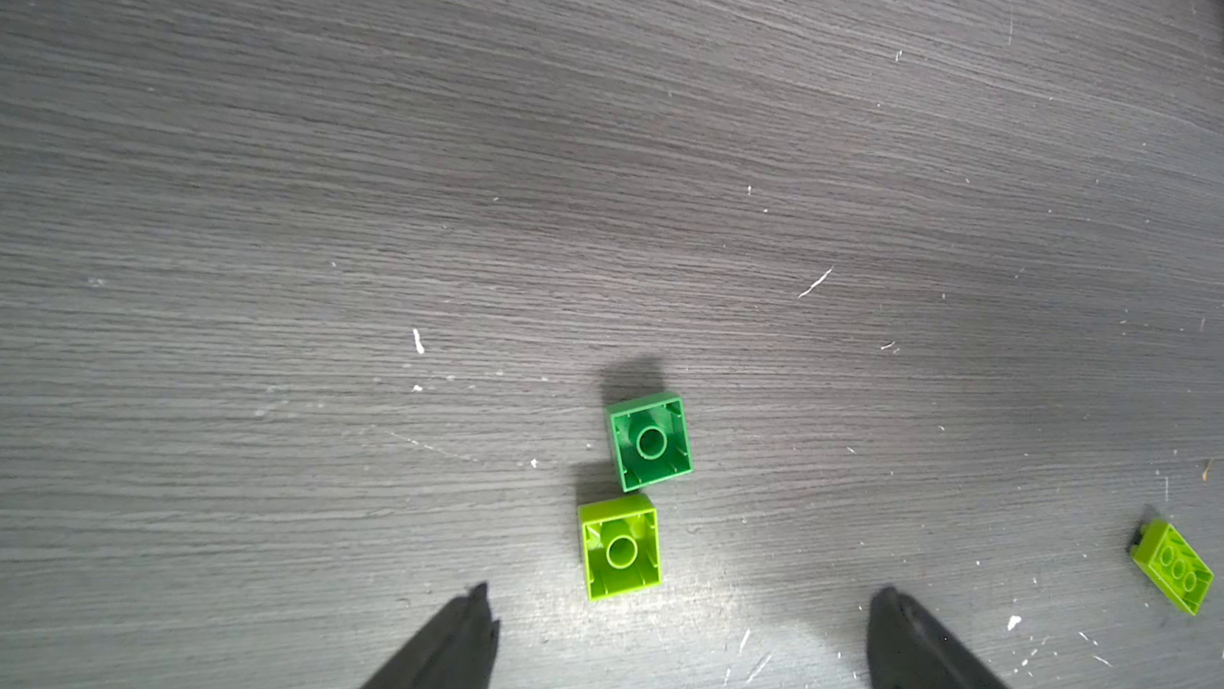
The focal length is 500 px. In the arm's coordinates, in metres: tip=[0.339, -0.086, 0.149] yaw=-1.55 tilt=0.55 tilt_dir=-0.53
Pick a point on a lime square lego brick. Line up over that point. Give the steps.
Lime square lego brick: pixel (616, 523)
Spot straight below the gripper: (579, 464)
Offset right in the image ≈ 0.014 m
Offset up in the image ≈ -0.022 m
Image right, in the arm's axes = (cos(yaw), sin(yaw)) = (cos(-1.55), sin(-1.55)) = (0.021, -1.000)
Image up, in the arm's axes = (-sin(yaw), cos(yaw)) = (1.000, 0.021)
Move = offset right · image right + offset up · image up = 0.014 · (0.021, -1.000) + (-0.022) · (1.000, 0.021) = (-0.022, -0.014) m
Target = tip + move = (0.339, -0.086) + (-0.022, -0.014) = (0.317, -0.100) m
Distance to move = √((-0.022)² + (-0.014)²) = 0.026 m
Lined up before moving (within 0.02 m)? 0.026 ≥ 0.02, so no
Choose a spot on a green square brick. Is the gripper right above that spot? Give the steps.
Green square brick: pixel (645, 422)
Spot straight below the gripper: (579, 464)
Offset right in the image ≈ 0.025 m
Offset up in the image ≈ 0.019 m
Image right, in the arm's axes = (cos(yaw), sin(yaw)) = (cos(-1.55), sin(-1.55)) = (0.021, -1.000)
Image up, in the arm's axes = (-sin(yaw), cos(yaw)) = (1.000, 0.021)
Move = offset right · image right + offset up · image up = 0.025 · (0.021, -1.000) + 0.019 · (1.000, 0.021) = (0.020, -0.025) m
Target = tip + move = (0.339, -0.086) + (0.020, -0.025) = (0.359, -0.111) m
Distance to move = √(0.020² + (-0.025)²) = 0.032 m
Lined up (within 0.02 m)? 0.032 ≥ 0.02, so no
